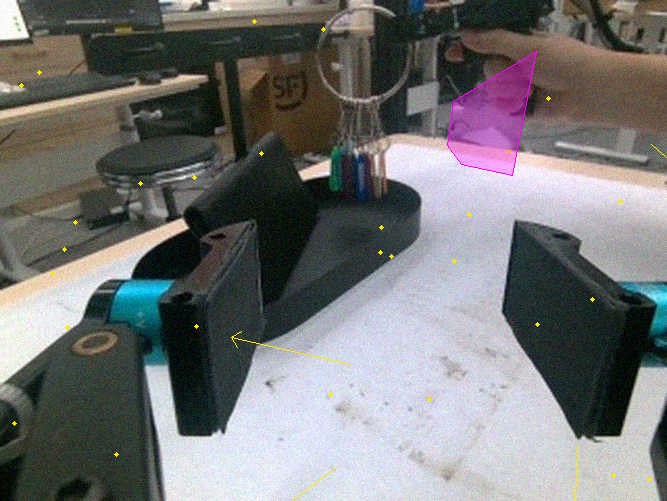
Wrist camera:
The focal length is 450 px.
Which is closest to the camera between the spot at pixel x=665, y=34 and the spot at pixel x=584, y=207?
the spot at pixel x=584, y=207
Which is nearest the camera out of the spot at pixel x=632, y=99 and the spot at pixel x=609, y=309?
the spot at pixel x=609, y=309
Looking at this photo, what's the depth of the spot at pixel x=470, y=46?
39.3 cm
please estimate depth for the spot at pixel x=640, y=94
36.4 cm
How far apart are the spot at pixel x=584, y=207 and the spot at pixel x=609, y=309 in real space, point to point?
47.6 cm
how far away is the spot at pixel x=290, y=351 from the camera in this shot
30.7 cm
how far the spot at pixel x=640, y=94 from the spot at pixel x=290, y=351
34.9 cm
